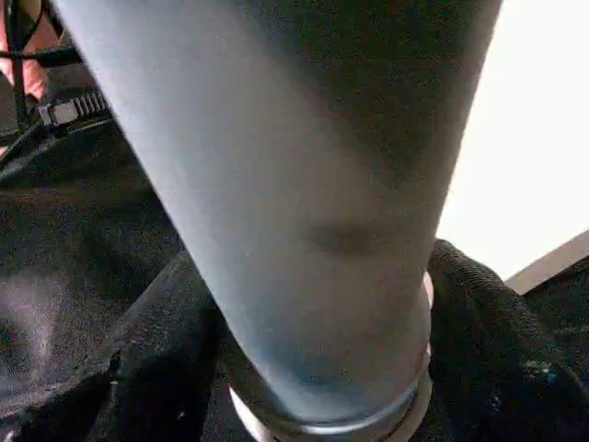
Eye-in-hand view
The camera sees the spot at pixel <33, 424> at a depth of 53 mm.
